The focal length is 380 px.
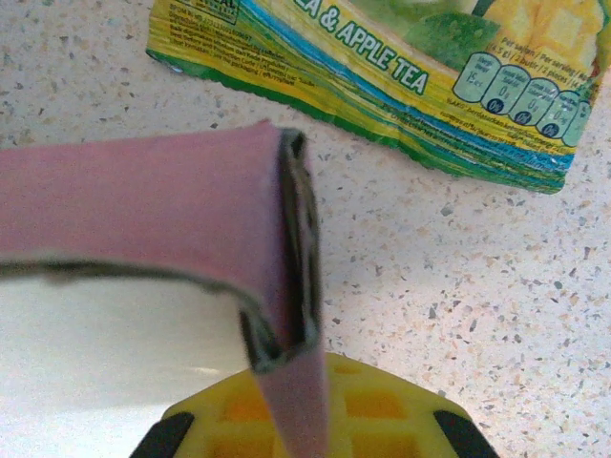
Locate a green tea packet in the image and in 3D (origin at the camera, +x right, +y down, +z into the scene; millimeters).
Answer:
(401, 67), at (26, -46, 104)

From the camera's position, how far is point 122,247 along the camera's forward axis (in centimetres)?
10.8

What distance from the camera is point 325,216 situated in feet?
0.424

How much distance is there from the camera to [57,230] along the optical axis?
109 mm

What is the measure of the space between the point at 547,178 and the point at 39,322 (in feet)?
0.549

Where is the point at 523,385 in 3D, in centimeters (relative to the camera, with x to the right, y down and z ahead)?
(8.1, 5.7, 13.9)

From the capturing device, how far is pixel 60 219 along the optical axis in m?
0.110

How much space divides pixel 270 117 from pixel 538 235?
0.104 metres

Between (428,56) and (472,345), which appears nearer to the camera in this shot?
(428,56)

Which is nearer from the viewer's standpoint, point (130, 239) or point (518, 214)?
point (130, 239)

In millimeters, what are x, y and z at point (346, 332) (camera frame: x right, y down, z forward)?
(14, 36, 133)

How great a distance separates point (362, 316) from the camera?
133 mm

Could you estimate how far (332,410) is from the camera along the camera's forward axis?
6.4 cm

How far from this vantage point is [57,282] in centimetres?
11.9

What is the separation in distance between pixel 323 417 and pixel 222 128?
96 millimetres

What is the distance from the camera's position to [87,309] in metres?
0.122

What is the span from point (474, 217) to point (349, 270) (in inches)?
1.91
